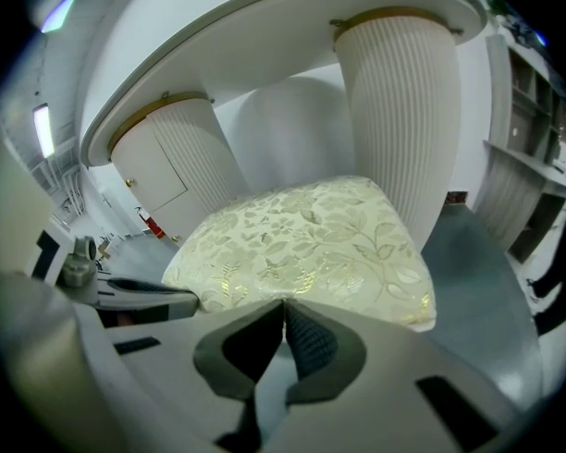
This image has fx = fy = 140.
Operator: What is the distance between the camera and the cushion at x=313, y=248, in inches?
Robot: 5.1
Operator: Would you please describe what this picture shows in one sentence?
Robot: A wide-angle view from a gripper shows a cream floral cushion in front of a white piece of furniture with ribbed, rounded columns, in a room with a grey floor.
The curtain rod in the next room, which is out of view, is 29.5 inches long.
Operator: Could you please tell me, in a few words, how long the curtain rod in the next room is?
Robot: 29.5 inches
Operator: Could you check which is nearer to the camera, the point at x=236, y=259 or the point at x=233, y=168?
Robot: point at x=236, y=259
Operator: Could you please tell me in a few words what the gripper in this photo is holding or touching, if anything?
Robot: A floral-patterned cushion
Operator: Now find how far the point at x=368, y=264 is from the cushion at x=313, y=248. In inches, please.
Robot: 2.0
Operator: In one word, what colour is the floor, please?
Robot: Grey
